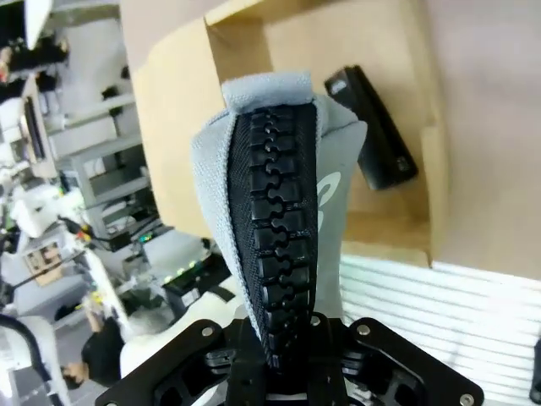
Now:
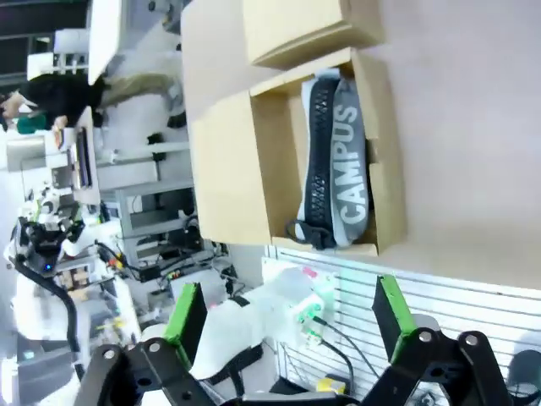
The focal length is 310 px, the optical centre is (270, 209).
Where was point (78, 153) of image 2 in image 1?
[28, 125]
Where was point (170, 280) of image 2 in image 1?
[143, 243]
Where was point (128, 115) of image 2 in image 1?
[80, 71]
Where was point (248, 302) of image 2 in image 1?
[232, 292]
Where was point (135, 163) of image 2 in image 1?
[91, 123]
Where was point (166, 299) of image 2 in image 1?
[141, 264]
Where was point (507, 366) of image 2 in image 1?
[535, 343]
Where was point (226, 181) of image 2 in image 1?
[183, 149]
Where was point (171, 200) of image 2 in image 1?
[132, 157]
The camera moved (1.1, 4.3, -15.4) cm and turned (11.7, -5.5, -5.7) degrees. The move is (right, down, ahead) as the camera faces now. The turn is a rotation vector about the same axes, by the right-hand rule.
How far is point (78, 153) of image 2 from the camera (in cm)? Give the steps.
In image 1: (28, 125)
Lens distortion: too large to triangulate
Estimated depth ≈ 193.8 cm
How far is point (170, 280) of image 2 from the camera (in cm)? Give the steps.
In image 1: (143, 243)
Lens distortion: too large to triangulate
Estimated depth ≈ 208.9 cm
